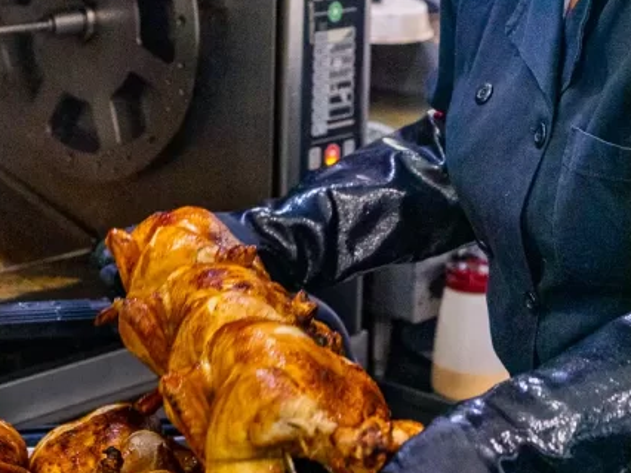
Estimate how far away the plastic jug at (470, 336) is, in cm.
282.0
